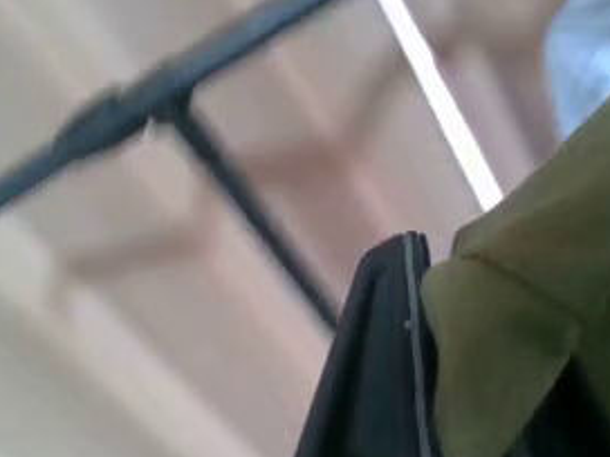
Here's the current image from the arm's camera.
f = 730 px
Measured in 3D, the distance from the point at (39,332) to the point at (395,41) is 495 mm.
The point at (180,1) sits 653 mm from the camera.
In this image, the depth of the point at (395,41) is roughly 645 mm.
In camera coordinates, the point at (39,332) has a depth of 826 mm.
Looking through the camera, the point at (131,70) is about 647 mm away.
